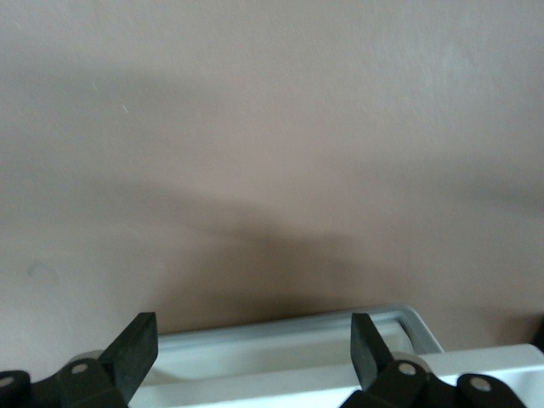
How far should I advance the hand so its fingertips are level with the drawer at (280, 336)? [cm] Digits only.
13.3

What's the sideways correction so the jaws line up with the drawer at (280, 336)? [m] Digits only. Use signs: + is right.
+0.016

